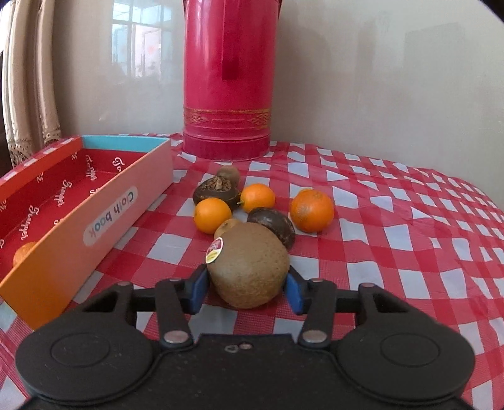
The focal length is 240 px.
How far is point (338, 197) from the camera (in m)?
0.269
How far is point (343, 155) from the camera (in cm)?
40.2
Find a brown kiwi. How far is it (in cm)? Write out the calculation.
Pixel: (248, 265)
Edges: (210, 250), (283, 281)
Size in pixels = √((283 - 210)² + (281 - 250)²) = 79 px
Physical size ≈ 4.4 cm
Depth = focal length × physical size / size in pixels = 240 × 4.4 / 79 = 13.4 cm
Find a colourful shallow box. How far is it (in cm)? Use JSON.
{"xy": [94, 217], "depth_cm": 15.2}
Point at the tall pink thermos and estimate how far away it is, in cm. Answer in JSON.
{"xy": [226, 78], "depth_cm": 27.2}
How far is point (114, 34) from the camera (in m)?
0.367
